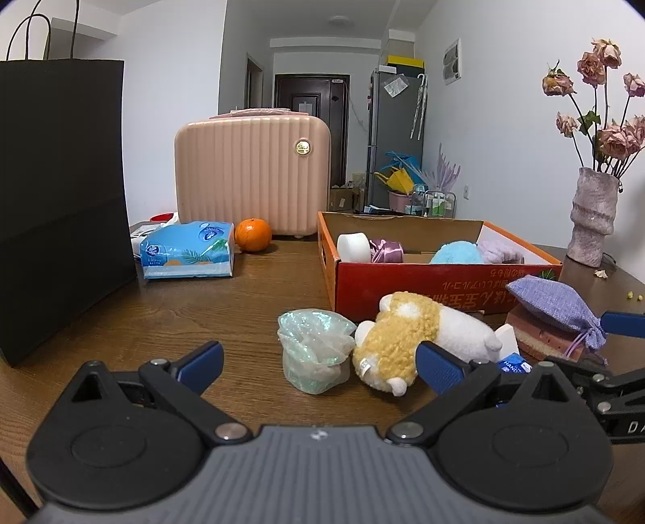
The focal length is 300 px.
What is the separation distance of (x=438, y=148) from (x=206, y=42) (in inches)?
93.87

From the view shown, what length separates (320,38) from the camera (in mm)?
3532

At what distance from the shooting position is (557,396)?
67 millimetres

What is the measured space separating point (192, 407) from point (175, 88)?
10.257 ft

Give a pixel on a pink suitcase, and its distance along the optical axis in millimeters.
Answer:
(252, 173), 523 millimeters

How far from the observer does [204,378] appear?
0.374 ft

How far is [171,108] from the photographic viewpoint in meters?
2.34

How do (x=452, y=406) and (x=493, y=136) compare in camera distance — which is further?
(x=493, y=136)

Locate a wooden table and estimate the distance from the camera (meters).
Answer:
(250, 298), 0.362 meters

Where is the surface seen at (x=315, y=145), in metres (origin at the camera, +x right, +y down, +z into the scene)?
(-0.010, -0.220, 0.503)

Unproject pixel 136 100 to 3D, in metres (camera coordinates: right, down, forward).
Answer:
(-1.882, -1.727, 2.281)

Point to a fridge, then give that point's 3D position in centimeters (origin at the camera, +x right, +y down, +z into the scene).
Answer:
[395,137], at (76.5, -135.0, 281.3)

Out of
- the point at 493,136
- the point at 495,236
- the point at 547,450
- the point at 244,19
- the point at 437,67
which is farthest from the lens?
the point at 244,19

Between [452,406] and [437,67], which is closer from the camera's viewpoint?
[452,406]

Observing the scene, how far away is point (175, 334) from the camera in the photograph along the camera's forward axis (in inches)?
11.12

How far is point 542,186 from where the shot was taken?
99.7cm

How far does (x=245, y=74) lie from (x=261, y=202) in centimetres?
323.7

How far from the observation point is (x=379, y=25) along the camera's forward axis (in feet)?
9.60

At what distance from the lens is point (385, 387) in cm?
20.4

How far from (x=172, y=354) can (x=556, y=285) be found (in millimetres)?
393

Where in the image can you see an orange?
(253, 235)

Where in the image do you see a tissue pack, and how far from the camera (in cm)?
[188, 250], 38.4 cm
